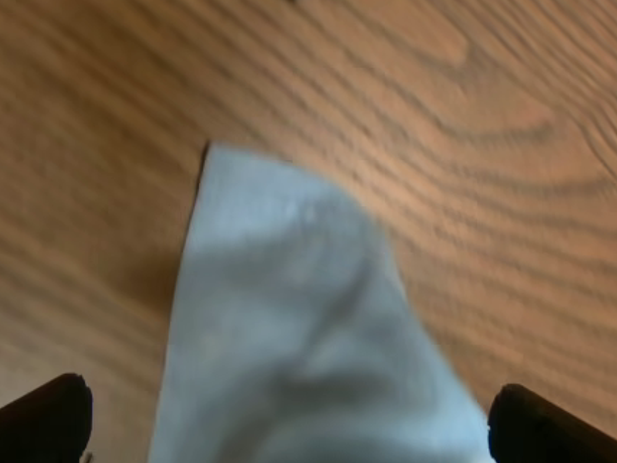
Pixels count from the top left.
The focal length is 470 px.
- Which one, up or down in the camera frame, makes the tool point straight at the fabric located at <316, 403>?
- Down.
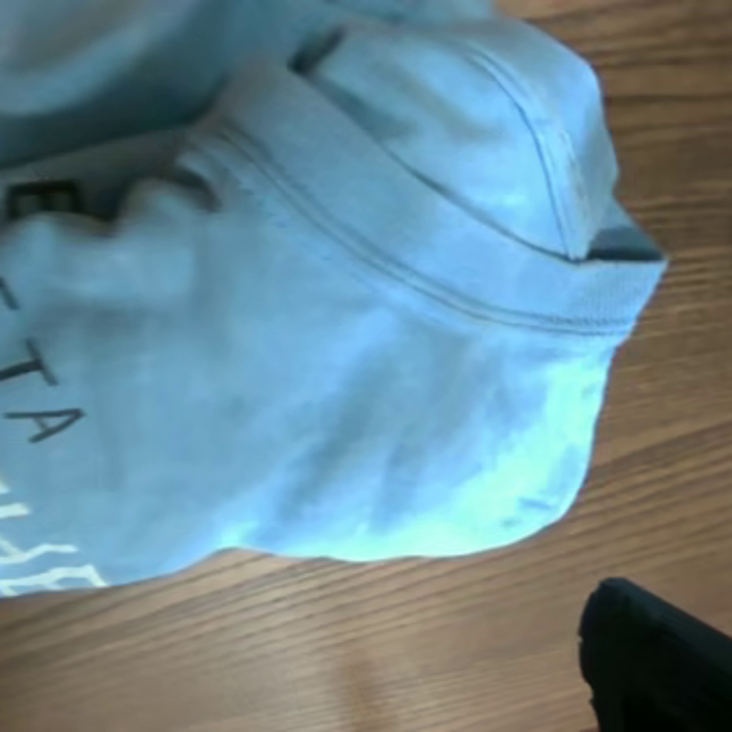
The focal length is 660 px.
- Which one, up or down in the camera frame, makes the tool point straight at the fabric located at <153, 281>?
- Up.
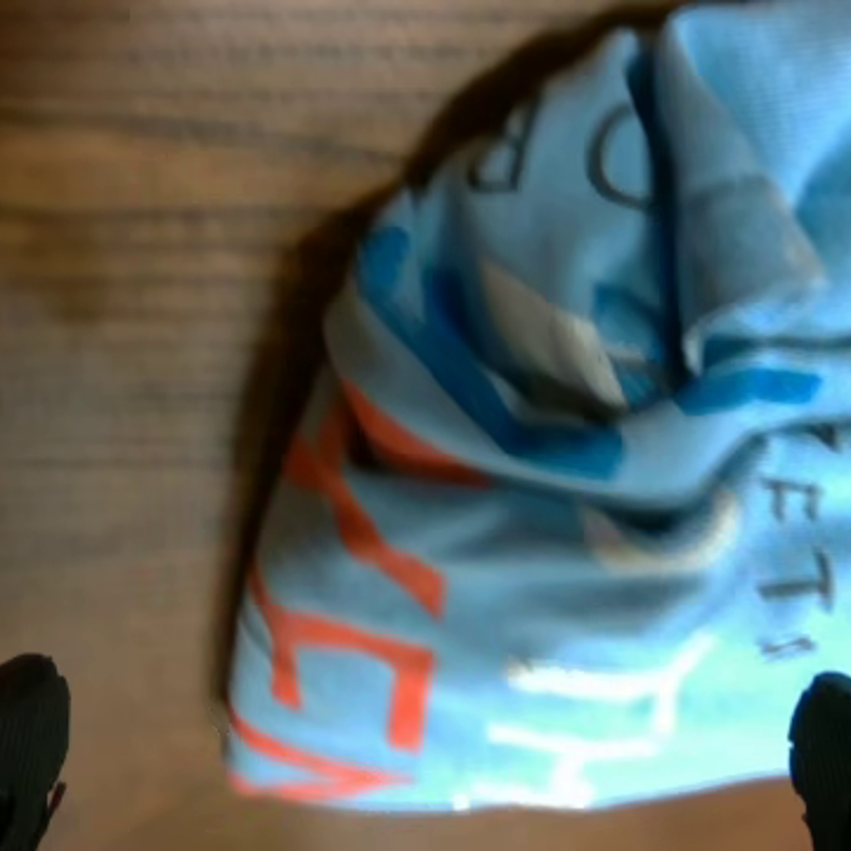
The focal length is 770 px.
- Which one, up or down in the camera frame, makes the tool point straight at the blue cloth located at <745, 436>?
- Up.
